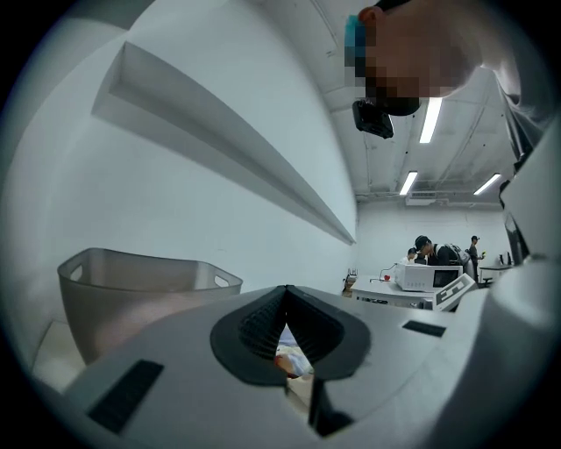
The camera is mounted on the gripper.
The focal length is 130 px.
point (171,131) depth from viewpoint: 0.31 m
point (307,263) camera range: 1.13 m
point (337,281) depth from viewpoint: 2.38 m
